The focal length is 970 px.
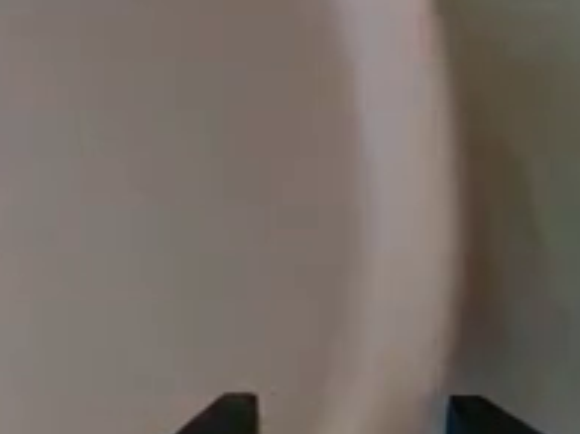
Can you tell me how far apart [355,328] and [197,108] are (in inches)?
1.33

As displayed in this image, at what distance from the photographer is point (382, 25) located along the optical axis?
0.113 m

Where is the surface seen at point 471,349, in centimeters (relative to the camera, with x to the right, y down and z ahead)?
(2.2, 1.6, 11.7)

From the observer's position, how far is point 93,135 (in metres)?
0.126

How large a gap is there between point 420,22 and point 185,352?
0.166 ft

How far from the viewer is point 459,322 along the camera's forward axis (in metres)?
0.117

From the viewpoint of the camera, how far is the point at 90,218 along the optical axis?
0.416 ft

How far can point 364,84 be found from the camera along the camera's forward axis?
0.379 ft

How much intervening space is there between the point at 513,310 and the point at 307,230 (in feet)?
0.087

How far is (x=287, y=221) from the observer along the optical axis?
0.394ft

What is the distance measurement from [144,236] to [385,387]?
37mm

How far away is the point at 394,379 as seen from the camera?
11.7cm

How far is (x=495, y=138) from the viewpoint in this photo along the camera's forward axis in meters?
0.115

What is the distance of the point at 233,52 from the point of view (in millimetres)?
120

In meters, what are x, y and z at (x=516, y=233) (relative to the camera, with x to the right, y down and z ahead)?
(0.027, 0.002, 0.115)

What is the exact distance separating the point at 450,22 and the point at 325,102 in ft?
0.057

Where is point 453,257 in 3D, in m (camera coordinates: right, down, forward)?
(0.019, 0.005, 0.115)

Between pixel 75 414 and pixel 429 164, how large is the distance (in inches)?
2.30
